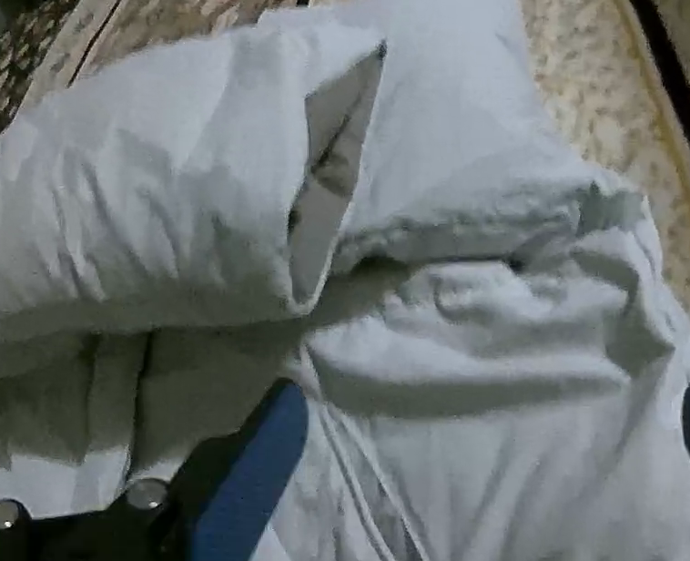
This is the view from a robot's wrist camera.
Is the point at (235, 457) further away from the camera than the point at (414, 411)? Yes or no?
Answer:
No.
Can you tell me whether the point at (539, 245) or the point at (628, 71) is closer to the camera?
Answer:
point at (539, 245)
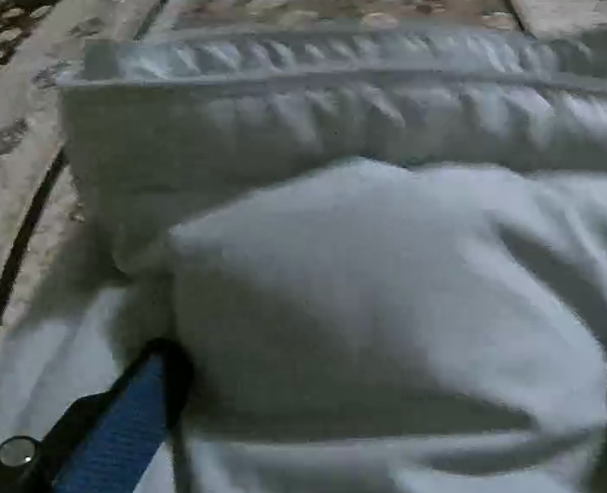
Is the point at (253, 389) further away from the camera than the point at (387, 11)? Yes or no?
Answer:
No.
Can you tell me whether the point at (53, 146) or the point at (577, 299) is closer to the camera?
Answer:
point at (577, 299)
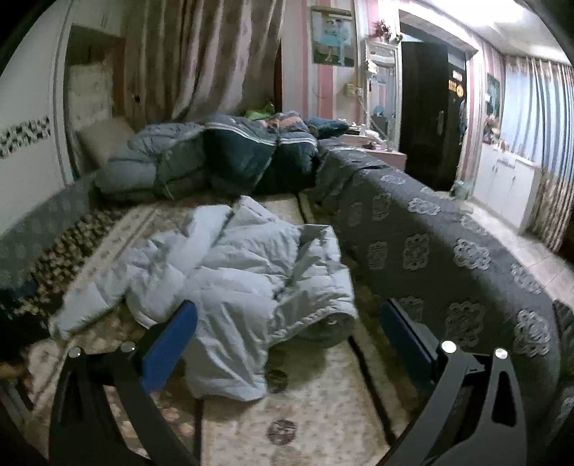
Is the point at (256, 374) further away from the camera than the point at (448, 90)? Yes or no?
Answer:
No.
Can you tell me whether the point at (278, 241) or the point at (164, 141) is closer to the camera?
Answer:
point at (278, 241)
